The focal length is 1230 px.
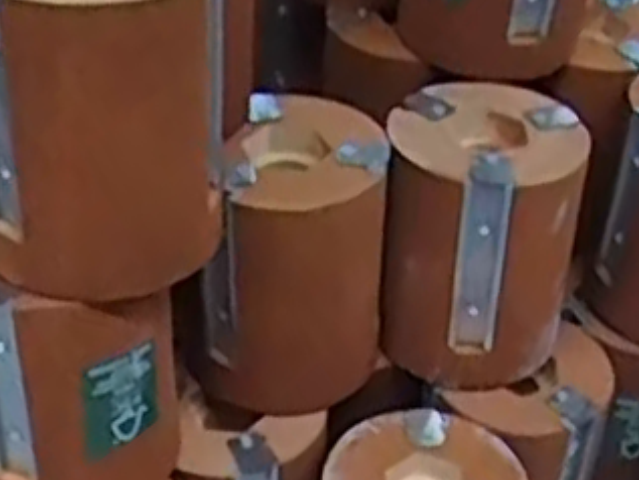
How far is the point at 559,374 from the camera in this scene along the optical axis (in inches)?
20.39

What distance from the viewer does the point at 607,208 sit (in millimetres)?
523

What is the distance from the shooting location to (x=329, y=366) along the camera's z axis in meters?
0.481

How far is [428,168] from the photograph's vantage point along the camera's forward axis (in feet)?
1.482

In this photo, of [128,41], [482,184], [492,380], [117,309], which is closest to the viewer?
[128,41]

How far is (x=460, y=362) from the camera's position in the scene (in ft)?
1.617

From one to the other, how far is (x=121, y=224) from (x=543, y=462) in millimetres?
221

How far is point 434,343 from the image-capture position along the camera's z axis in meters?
0.490

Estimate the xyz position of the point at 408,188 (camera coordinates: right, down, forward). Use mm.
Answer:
(33, -19, 458)

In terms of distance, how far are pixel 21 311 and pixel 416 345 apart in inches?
6.94

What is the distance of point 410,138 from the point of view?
464mm

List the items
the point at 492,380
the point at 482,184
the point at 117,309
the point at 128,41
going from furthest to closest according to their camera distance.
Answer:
1. the point at 492,380
2. the point at 482,184
3. the point at 117,309
4. the point at 128,41

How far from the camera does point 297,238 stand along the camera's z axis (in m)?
0.437

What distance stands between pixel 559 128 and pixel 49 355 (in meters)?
0.214

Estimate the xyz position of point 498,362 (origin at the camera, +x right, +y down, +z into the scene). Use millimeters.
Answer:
(72, 49, 492)

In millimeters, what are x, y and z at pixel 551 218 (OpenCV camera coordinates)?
(87, -8, 459)

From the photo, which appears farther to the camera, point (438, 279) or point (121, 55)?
point (438, 279)

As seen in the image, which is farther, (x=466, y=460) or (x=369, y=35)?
(x=369, y=35)

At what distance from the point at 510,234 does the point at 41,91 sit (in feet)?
0.630

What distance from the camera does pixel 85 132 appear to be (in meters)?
0.345

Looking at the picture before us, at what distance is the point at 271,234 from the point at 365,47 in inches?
4.70

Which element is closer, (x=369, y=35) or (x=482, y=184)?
(x=482, y=184)

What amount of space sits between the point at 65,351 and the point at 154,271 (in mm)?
41
